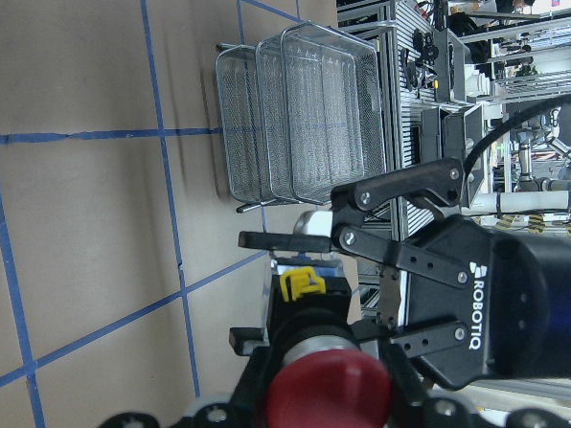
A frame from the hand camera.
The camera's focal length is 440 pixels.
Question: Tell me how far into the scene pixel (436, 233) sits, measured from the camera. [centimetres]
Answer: 20.7

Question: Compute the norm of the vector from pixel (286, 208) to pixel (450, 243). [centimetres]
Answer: 74.9

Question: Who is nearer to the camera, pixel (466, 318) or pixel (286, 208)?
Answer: pixel (466, 318)

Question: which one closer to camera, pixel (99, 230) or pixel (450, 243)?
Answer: pixel (450, 243)

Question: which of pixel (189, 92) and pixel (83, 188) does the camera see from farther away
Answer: pixel (189, 92)

